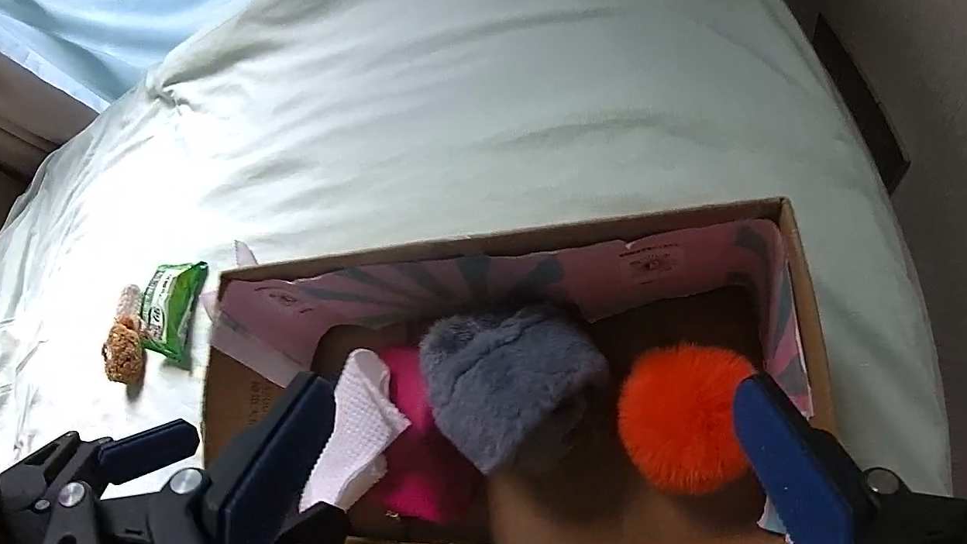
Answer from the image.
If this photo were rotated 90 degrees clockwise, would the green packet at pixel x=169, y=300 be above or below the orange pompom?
above
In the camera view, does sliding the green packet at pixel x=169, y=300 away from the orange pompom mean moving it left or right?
left
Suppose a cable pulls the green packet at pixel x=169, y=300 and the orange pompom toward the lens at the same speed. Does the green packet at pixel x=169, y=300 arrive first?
no
